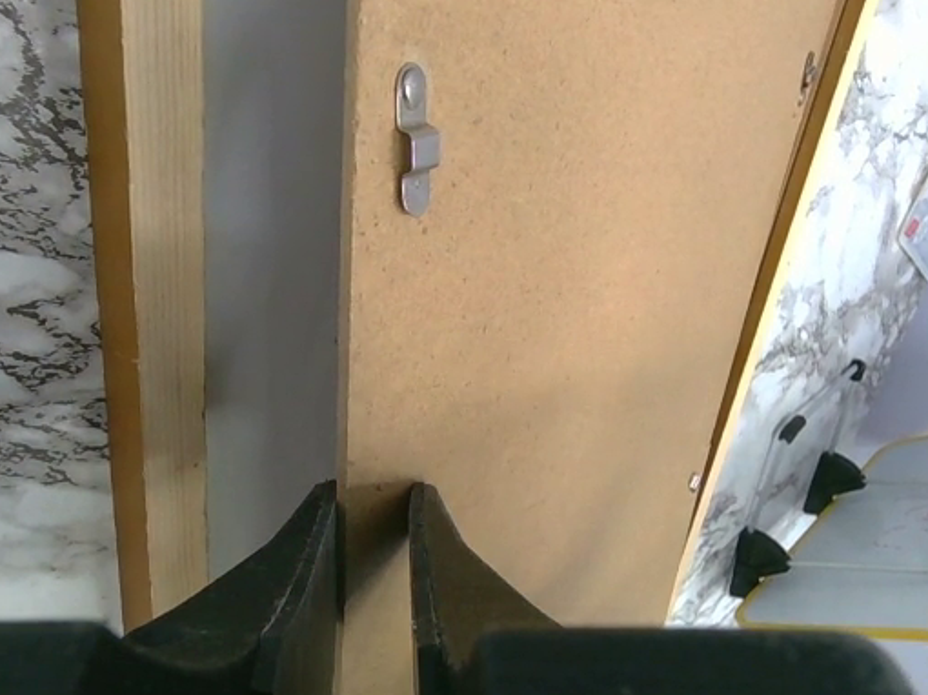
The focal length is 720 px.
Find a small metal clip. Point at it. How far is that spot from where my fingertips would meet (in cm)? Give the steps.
Where the fingertips would meet: at (375, 501), depth ≈ 14.9 cm
Small metal clip: at (424, 142), depth ≈ 12.1 cm
Ahead = object depth - fingertip depth = 12.1 - 14.9 = -2.8 cm
Right of the fingertips ≈ 1.0 cm
Down from the fingertips ≈ -6.4 cm
Total distance = sqrt(ahead^2 + right^2 + down^2) = sqrt((-2.8)^2 + 1.0^2 + (-6.4)^2) = 7.1 cm
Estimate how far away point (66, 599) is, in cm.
17.5
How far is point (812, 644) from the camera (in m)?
0.03
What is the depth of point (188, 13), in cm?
13.4
